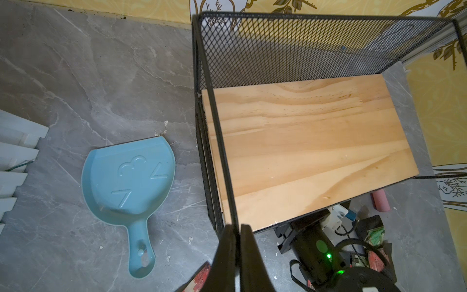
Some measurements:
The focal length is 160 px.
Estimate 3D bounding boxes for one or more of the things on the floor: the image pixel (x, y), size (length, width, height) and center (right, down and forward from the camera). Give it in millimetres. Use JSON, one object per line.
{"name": "blue plastic dustpan", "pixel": [123, 184], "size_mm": [199, 143, 30], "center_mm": [-166, 89, 275]}

